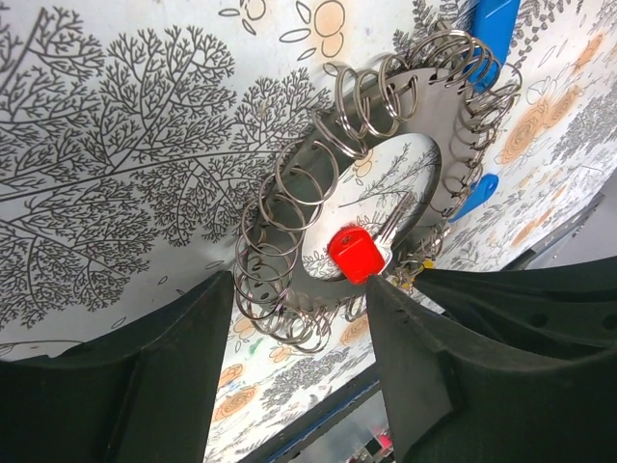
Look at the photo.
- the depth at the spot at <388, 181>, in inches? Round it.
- 7 in.
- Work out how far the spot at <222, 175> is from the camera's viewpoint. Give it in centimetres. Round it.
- 12 cm.
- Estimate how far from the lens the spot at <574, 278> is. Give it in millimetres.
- 192 mm.
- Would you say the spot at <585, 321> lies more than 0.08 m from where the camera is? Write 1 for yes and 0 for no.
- 1
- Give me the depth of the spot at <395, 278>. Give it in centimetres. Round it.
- 25 cm.
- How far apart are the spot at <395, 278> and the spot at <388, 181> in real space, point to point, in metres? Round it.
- 0.09 m.
